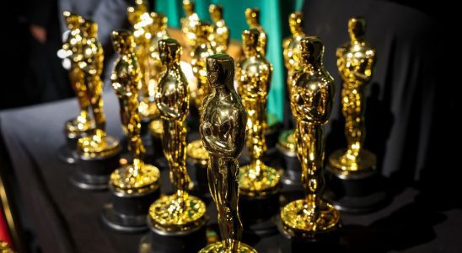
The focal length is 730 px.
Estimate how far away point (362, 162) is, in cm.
132.4
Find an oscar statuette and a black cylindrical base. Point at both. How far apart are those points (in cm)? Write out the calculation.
Oscar statuette: at (310, 153), depth ≈ 113.9 cm
Black cylindrical base: at (356, 191), depth ≈ 131.4 cm
Difference across the image ≈ 12.6 cm
Depth difference = 131.4 − 113.9 = 17.5 cm
Straight-line distance = √(difference across the image² + depth difference²) = √(12.6² + 17.5²) = 21.6 cm
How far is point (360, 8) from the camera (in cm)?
148.5
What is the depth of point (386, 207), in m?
1.312
